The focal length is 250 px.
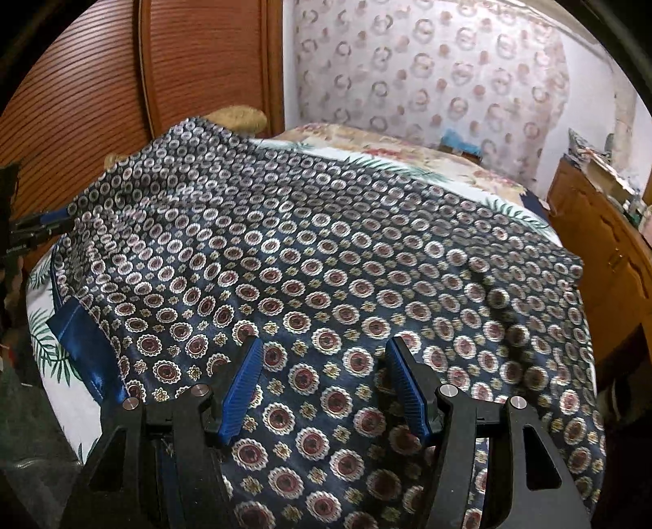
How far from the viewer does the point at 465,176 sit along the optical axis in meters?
1.10

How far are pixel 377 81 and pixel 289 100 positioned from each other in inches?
31.75

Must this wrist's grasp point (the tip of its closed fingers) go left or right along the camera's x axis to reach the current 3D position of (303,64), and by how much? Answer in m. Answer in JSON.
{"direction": "left", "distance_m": 0.184}

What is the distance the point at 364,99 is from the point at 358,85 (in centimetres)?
13.6

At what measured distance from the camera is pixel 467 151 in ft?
4.97

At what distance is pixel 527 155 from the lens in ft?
4.48

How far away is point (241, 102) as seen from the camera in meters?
0.97

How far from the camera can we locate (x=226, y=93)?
86.4 centimetres

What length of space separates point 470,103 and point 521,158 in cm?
60.4

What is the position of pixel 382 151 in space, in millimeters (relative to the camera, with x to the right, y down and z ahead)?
(311, -692, 1233)

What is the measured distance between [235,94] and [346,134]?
28.15 inches

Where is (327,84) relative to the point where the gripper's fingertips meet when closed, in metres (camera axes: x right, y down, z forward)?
(0.028, -1.723, 1.601)

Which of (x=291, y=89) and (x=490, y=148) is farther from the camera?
(x=291, y=89)

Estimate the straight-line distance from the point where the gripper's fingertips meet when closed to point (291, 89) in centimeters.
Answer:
246.1

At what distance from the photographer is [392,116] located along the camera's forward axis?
1730 millimetres

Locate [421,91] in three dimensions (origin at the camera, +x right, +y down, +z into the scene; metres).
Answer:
(0.759, -1.463, 1.478)

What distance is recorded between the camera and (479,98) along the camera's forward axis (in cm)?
129.0

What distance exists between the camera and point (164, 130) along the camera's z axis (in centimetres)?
68.1

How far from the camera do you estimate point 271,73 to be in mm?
1023

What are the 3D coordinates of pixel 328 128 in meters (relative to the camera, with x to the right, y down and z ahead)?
(0.024, -0.952, 1.407)

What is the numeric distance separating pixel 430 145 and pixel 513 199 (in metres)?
1.03

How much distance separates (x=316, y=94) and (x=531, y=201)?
191.3 centimetres
